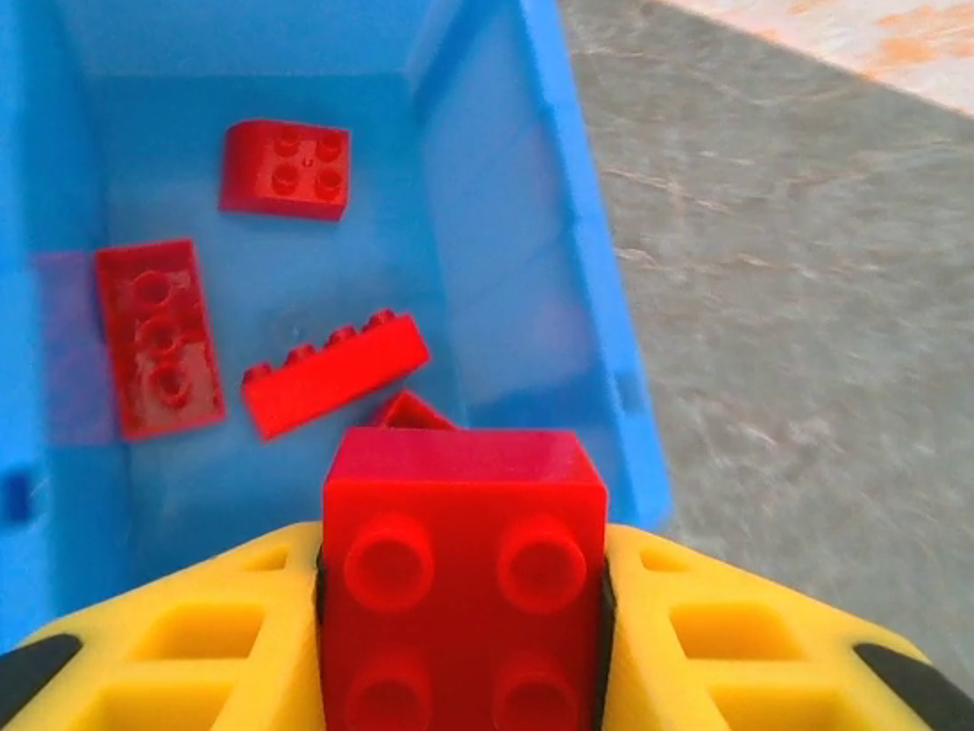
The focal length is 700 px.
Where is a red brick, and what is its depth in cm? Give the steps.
Position in the image: (463, 561)
Endpoints: (320, 575), (605, 575)
Span in pixels = 605 - 320 = 285 px
Actual span ≈ 3.1 cm
Distance = focal length × actual span / span in pixels = 700 × 3.1 / 285 = 7.6 cm
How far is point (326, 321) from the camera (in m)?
0.275
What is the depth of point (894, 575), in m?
0.331
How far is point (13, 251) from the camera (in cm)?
14.7
